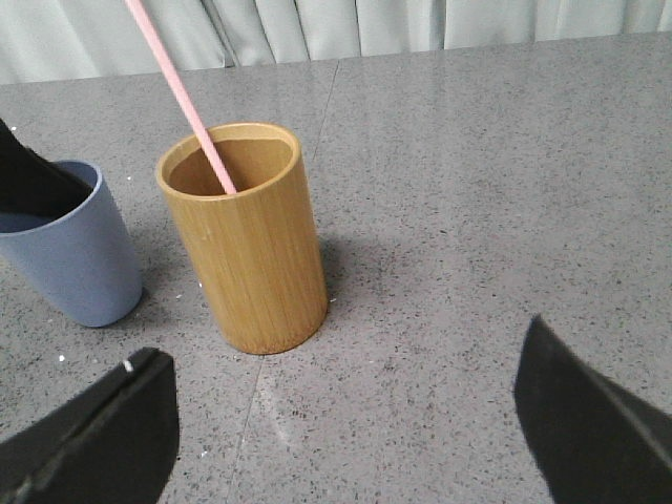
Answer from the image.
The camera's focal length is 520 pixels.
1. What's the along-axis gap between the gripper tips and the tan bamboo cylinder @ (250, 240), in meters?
I'd say 0.16 m.
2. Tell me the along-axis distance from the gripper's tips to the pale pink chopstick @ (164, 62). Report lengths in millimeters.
Close to 214 mm.
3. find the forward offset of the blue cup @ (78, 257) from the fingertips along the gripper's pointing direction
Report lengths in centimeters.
That'd be 21 cm.
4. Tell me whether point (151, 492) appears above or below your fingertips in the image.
Point (151, 492) appears below the fingertips in the image.
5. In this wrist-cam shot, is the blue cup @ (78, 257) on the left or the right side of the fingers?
Left, no doubt.
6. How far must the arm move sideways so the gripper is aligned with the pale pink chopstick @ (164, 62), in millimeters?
100 mm to the left to line up with the pale pink chopstick @ (164, 62).
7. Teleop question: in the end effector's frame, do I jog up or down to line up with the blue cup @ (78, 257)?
For pointing at the blue cup @ (78, 257), the required vertical shift in the gripper's frame is down.
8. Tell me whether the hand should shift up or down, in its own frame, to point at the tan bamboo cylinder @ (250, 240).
In the end effector's frame, the vertical direction toward the tan bamboo cylinder @ (250, 240) is down.
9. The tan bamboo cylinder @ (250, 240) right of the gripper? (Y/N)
N
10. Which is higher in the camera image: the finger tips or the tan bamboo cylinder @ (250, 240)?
In the camera image, the tan bamboo cylinder @ (250, 240) appears higher than the finger tips.
